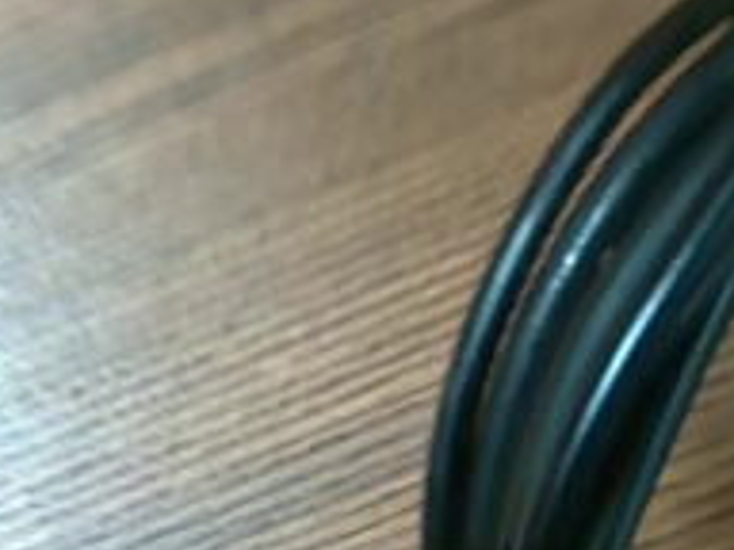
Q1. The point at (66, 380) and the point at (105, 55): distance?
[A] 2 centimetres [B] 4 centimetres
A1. [B] 4 centimetres

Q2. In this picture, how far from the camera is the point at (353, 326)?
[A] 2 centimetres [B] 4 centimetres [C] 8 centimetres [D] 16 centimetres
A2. [D] 16 centimetres

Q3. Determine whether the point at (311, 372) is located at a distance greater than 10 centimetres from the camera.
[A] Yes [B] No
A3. [A] Yes

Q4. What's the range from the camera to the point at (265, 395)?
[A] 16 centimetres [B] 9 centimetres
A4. [A] 16 centimetres

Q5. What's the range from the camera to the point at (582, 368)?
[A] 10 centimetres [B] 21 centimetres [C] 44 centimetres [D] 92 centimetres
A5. [A] 10 centimetres

